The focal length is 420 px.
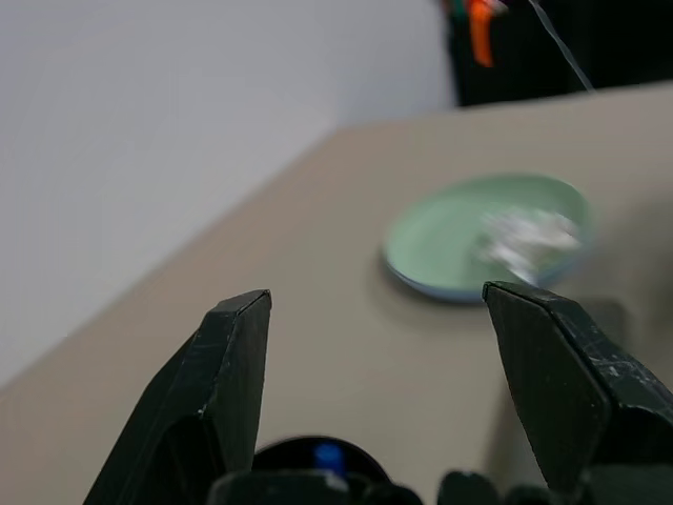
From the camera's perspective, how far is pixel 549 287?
345mm

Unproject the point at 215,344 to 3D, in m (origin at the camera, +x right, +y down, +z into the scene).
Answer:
(-0.021, 0.015, 0.070)

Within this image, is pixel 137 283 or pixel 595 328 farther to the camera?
pixel 137 283

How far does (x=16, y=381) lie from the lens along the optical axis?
471mm

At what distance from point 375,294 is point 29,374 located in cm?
41.4

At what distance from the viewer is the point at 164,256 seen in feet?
2.11

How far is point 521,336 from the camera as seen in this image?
0.09m

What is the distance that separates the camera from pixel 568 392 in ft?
0.22

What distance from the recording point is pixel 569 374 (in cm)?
6.8

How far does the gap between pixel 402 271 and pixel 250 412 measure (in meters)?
0.32

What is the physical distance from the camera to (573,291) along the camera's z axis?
1.087ft

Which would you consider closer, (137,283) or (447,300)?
(447,300)

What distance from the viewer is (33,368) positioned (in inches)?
18.97

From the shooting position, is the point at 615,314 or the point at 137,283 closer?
the point at 615,314

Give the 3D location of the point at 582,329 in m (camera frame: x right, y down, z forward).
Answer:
(0.042, 0.013, 0.070)

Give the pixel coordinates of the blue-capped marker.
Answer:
(328, 456)

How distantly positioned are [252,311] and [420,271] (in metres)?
0.32

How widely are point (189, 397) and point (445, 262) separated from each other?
0.36m
